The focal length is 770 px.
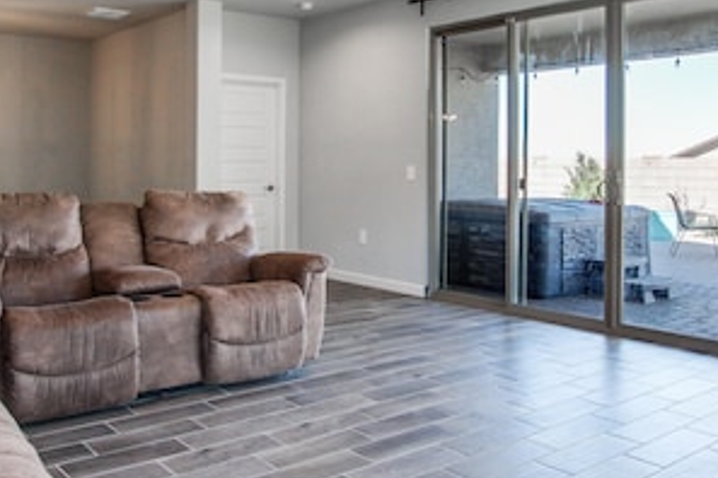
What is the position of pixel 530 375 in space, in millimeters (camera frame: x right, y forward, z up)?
(946, 4450, -739)

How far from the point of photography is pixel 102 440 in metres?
3.40

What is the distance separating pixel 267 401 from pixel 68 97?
6.60 metres

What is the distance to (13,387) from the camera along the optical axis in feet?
11.4

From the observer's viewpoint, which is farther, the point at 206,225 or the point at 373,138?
the point at 373,138

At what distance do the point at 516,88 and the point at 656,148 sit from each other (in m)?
1.19

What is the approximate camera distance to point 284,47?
7.79m

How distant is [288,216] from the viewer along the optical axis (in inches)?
314

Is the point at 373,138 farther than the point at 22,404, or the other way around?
the point at 373,138

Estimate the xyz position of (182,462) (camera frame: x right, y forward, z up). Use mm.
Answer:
(-706, 3163, -876)

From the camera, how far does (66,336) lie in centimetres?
355

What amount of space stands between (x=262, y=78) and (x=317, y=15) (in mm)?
858

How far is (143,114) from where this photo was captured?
26.0 feet

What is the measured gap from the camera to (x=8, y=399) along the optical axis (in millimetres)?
3471

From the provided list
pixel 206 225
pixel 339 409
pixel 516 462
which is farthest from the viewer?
pixel 206 225

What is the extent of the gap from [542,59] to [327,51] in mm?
2482

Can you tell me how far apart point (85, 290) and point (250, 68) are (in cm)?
390

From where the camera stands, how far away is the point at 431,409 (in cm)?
383

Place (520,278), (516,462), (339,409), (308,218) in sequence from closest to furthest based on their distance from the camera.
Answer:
(516,462) < (339,409) < (520,278) < (308,218)

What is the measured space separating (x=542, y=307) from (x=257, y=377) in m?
2.67

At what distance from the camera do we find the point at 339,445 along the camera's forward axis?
132 inches

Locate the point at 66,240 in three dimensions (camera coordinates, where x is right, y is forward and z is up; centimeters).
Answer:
(-163, 424, 0)
